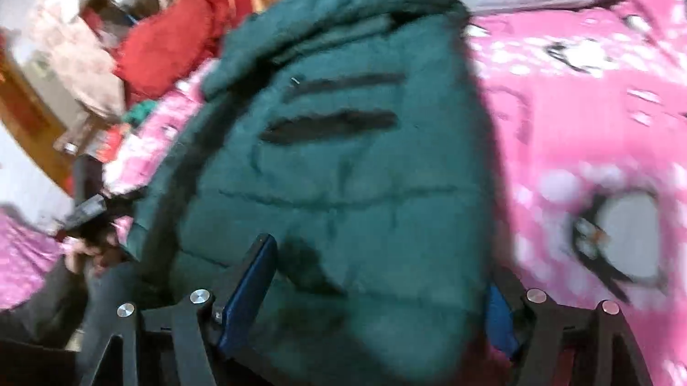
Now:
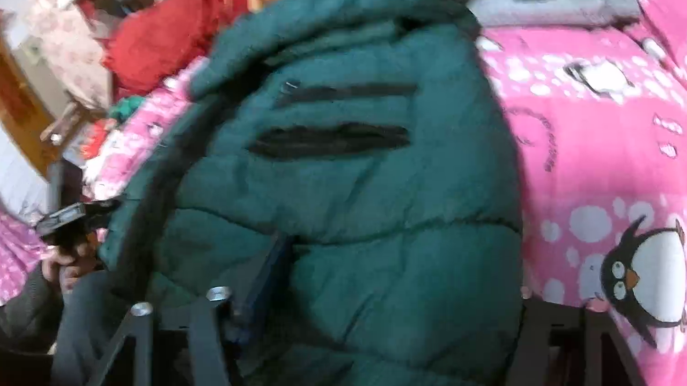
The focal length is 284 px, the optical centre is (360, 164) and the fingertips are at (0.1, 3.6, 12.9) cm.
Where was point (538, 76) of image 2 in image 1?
[519, 58]
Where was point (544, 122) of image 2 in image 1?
[521, 99]
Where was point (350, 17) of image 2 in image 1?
[346, 14]
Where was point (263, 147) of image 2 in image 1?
[273, 136]
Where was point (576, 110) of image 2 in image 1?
[554, 86]
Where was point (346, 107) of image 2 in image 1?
[344, 97]
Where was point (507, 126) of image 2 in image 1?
[486, 104]
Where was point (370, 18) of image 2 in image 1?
[365, 14]
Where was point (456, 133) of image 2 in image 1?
[437, 113]
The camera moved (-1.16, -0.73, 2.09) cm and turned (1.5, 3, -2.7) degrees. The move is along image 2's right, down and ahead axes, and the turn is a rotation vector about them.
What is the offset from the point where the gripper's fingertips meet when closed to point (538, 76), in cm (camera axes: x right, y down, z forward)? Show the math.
Match in image 1: (519, 58)
Lens distortion: too large to triangulate
Estimated depth ≈ 15.9 cm
Right of the camera ≈ 12.1 cm
Down from the camera ≈ -6.0 cm
From the fingertips = (right, down, depth) - fingertips = (12.1, -6.0, 15.9) - (0.1, 3.6, 12.9) = (12.0, -9.6, 3.0) cm
If I closed now, would that point be between the fingertips? no
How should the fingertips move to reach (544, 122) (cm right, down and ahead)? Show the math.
Match in image 1: (521, 99)
Lens distortion: too large to triangulate
Estimated depth ≈ 12.9 cm
Right of the camera ≈ 9.9 cm
Down from the camera ≈ -2.3 cm
From the fingertips = (right, down, depth) - fingertips = (9.9, -2.3, 12.9) - (0.1, 3.6, 12.9) = (9.8, -5.9, 0.0) cm
If I closed now, would that point be between the fingertips? no
